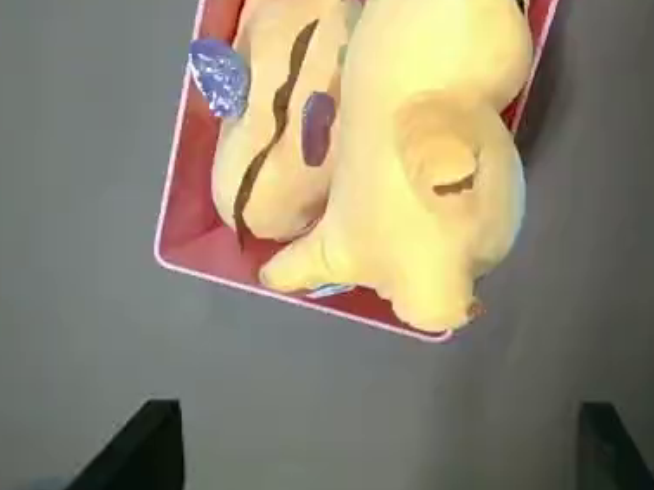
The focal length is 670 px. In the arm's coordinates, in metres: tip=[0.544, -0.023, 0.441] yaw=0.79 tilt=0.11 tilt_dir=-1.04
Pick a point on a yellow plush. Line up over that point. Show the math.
Yellow plush: pixel (426, 198)
Where the gripper would land: (423, 193)
Gap right in the image ≈ 0.001 m
Gap up in the image ≈ -0.003 m
Image right, in the arm's axes = (cos(yaw), sin(yaw)) = (cos(0.79), sin(0.79)) = (0.704, 0.710)
Image up, in the arm's axes = (-sin(yaw), cos(yaw)) = (-0.710, 0.704)
Move = gap right * image right + gap up * image up = 0.001 * (0.704, 0.710) + (-0.003) * (-0.710, 0.704) = (0.003, -0.001) m
New position = tip + move = (0.544, -0.023) + (0.003, -0.001) = (0.547, -0.024) m
Distance to move = sqrt(0.003^2 + (-0.001)^2) = 0.003 m
Lined up to begin with (within 0.02 m)? 0.003 < 0.02, so yes
